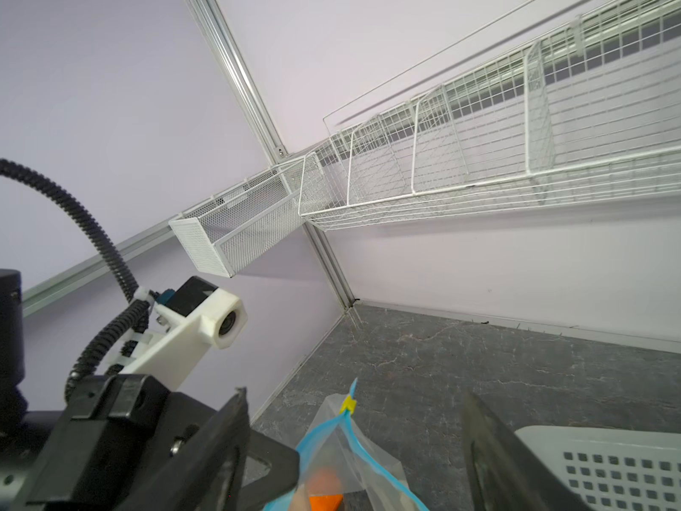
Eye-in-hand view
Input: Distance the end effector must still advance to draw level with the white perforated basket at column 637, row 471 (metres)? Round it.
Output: About 0.07 metres, forward only.
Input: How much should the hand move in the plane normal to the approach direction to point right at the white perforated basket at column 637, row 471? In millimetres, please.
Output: Move the gripper 232 millimetres to the right and 172 millimetres down.
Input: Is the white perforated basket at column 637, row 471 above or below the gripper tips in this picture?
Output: In the picture, the white perforated basket at column 637, row 471 is below the gripper tips.
